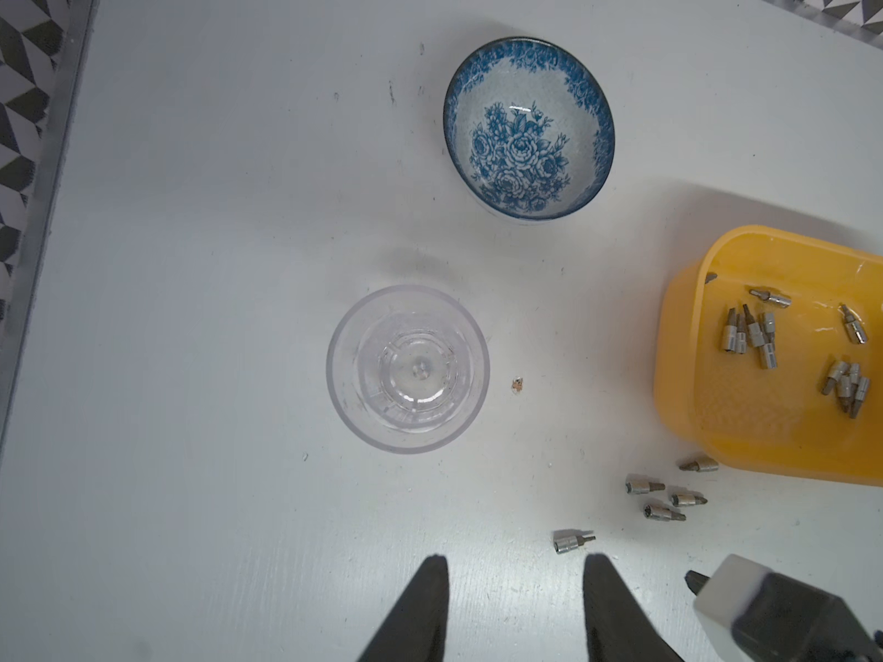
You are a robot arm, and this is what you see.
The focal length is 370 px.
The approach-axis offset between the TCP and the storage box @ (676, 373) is 171 millimeters.
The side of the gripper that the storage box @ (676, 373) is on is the right.
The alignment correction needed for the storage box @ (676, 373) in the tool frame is 141 millimeters to the right and 52 millimeters down.
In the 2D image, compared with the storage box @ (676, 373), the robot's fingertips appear lower.
